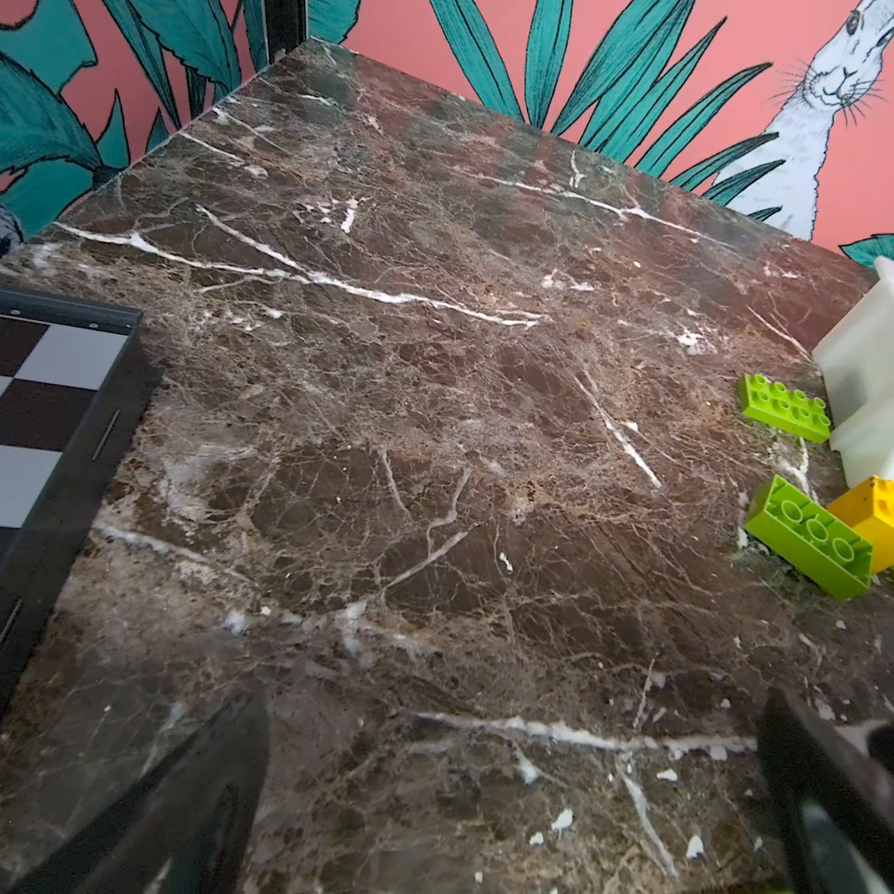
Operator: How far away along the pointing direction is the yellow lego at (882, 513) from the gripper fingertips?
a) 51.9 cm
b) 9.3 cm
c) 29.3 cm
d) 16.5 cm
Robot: d
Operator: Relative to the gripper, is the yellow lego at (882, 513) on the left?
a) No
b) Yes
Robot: a
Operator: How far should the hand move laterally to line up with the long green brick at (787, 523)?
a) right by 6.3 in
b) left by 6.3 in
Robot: a
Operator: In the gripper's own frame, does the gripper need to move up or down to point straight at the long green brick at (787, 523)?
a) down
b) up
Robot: a
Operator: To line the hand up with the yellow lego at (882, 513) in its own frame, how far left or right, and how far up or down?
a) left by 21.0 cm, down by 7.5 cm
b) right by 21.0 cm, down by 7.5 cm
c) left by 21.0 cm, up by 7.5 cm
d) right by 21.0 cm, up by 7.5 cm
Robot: b
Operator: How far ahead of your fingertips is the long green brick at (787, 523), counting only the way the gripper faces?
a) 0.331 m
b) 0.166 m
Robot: b
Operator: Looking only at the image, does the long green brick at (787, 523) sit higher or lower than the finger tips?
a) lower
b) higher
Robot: b
